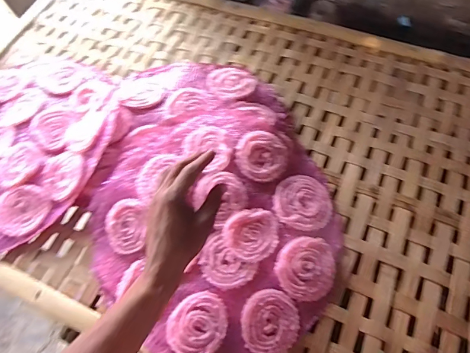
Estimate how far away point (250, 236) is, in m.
0.507
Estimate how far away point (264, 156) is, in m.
0.552
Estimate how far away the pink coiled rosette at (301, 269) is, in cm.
50.1
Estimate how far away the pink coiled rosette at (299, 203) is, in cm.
54.5
